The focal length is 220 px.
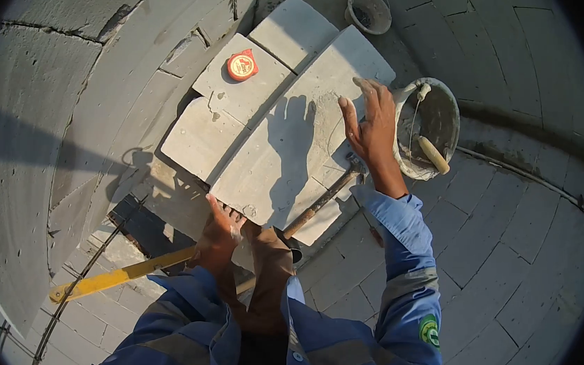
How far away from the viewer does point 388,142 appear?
1.106 feet

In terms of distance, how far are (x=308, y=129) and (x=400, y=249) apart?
354mm

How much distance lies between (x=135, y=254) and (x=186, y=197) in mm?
482

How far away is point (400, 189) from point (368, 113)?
13.9 cm

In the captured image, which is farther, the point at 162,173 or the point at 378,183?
the point at 162,173

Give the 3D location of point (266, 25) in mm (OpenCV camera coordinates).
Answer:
(-64, -431, 468)

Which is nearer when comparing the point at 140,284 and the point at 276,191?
the point at 276,191

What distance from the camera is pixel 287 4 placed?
45.3 centimetres

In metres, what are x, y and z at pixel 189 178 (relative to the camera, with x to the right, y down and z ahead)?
(-0.521, -0.020, 1.008)

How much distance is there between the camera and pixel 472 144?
84.6 cm

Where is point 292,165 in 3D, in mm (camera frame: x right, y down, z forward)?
(2, -45, 554)

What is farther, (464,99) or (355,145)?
(464,99)

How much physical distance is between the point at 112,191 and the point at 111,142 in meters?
0.301

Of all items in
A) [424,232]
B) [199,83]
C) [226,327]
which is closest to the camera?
[226,327]

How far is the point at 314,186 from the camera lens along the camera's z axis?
67.2cm

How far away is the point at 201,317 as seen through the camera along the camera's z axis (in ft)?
1.083

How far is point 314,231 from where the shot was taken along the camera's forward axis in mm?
730

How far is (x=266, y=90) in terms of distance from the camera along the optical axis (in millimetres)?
537

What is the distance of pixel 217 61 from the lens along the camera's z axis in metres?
0.481

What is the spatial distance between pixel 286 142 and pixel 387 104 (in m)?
0.276

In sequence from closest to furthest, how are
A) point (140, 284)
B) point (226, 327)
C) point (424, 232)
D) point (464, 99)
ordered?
1. point (226, 327)
2. point (424, 232)
3. point (464, 99)
4. point (140, 284)

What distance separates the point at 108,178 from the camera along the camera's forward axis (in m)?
0.426

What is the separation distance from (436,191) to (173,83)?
119.4cm
